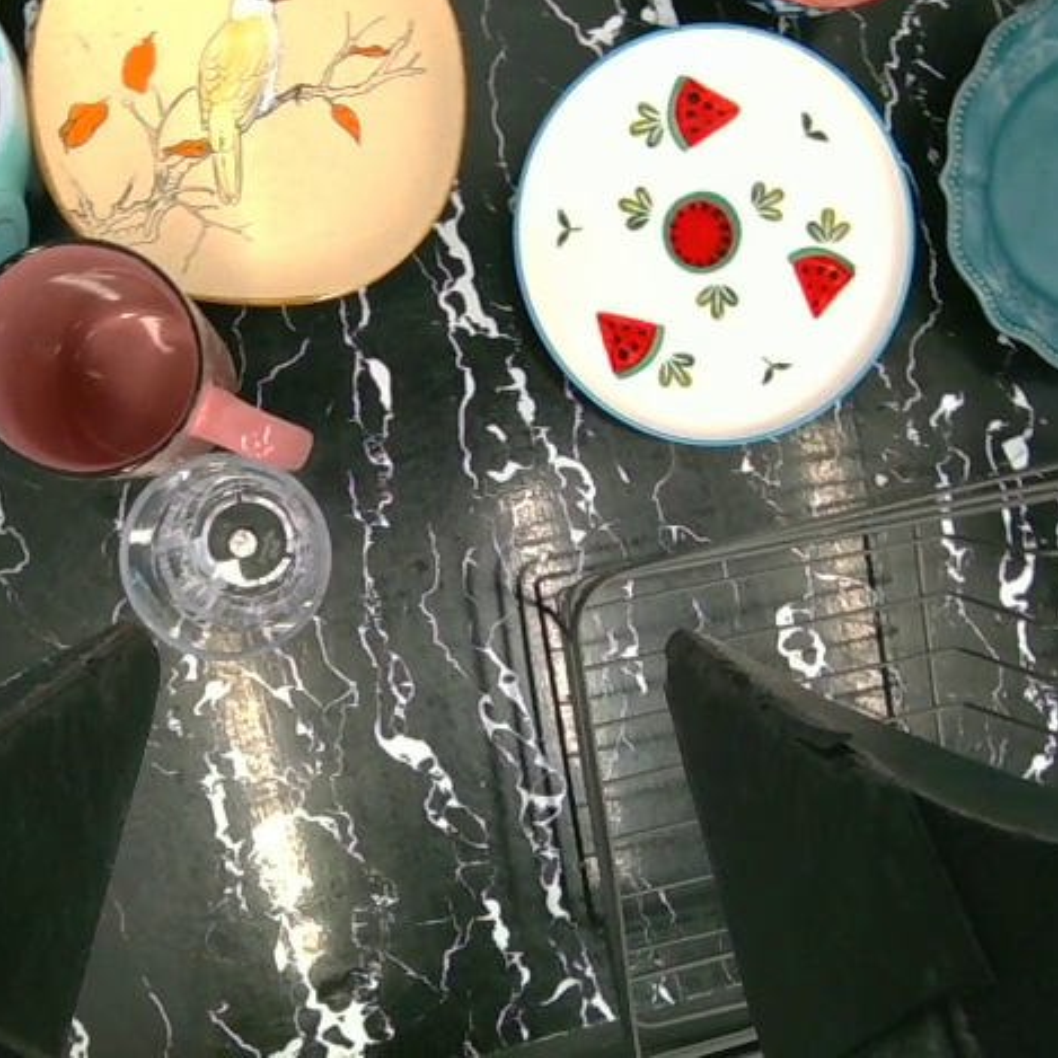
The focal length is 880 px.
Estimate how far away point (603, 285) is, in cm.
44.1
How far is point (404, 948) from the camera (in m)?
0.462
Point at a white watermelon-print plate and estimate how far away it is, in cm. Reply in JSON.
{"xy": [716, 206], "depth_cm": 44.5}
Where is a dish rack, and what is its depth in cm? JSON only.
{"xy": [971, 612], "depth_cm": 48.0}
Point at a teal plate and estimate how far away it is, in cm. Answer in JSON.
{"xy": [1045, 122], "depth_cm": 45.8}
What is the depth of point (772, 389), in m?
0.450
